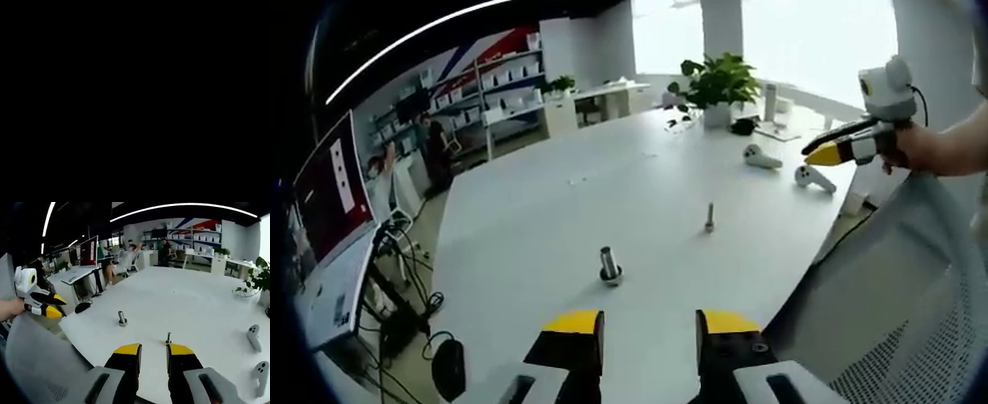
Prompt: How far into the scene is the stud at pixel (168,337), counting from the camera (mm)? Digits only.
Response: 306

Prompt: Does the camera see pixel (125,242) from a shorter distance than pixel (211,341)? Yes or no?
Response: No.

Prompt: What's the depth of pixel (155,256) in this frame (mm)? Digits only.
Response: 3771

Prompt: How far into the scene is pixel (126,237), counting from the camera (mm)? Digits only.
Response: 5495

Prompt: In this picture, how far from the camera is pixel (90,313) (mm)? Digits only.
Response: 537

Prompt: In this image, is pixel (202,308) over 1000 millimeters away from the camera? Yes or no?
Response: No.

